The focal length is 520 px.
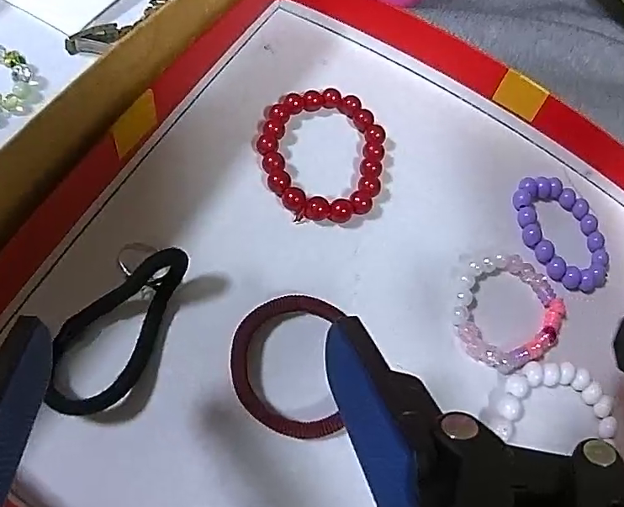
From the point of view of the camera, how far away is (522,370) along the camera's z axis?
0.625 ft

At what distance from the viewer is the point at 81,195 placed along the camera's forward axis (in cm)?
17.1

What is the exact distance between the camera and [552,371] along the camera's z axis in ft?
0.630

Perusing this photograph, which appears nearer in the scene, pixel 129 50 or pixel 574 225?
pixel 129 50

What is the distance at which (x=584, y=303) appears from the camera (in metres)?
0.218

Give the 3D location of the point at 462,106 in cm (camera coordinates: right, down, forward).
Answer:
(8.1, -7.3, 25.4)

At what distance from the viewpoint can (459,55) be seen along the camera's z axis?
0.240 metres

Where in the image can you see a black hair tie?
(118, 340)

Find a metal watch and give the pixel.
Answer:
[152,3]

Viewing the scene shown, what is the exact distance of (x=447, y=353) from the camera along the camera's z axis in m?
0.191

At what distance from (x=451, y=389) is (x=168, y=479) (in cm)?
10.4

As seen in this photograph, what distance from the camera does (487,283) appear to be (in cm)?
20.9

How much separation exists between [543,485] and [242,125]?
18.2 cm

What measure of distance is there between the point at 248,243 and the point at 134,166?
0.183 feet

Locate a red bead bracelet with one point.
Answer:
(322, 156)

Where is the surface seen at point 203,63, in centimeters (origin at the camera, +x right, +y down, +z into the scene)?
(-4.6, -8.3, 21.2)

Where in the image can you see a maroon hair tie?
(282, 377)

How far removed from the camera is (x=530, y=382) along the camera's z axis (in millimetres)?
190

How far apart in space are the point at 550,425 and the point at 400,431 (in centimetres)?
13.6

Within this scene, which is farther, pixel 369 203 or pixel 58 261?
pixel 369 203

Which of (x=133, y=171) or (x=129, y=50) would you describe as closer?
(x=129, y=50)
